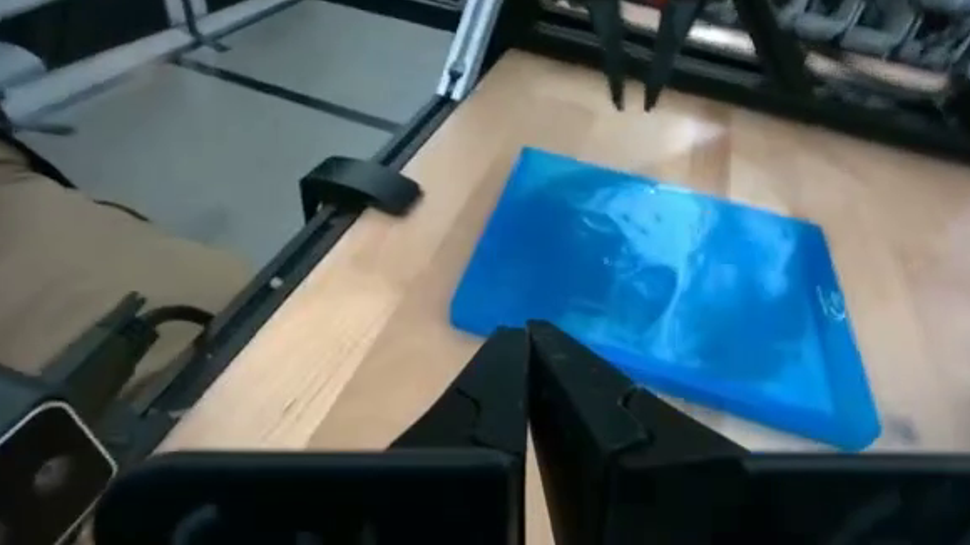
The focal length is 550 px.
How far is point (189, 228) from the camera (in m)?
1.43
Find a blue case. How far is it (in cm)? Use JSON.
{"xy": [683, 278], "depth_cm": 25.8}
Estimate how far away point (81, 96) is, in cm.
186.1
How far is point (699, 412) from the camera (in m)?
0.21
